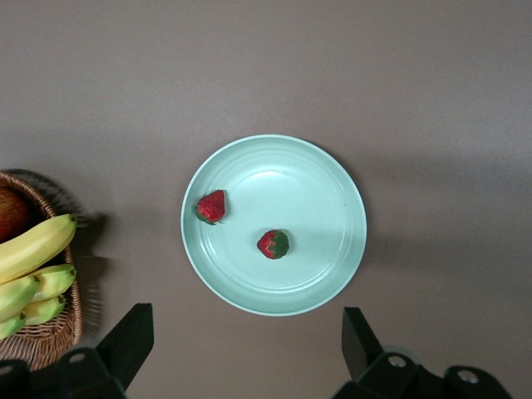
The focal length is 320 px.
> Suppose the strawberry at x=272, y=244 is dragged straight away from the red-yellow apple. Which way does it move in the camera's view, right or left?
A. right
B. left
A
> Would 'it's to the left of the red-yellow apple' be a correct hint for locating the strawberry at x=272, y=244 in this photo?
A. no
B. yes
A
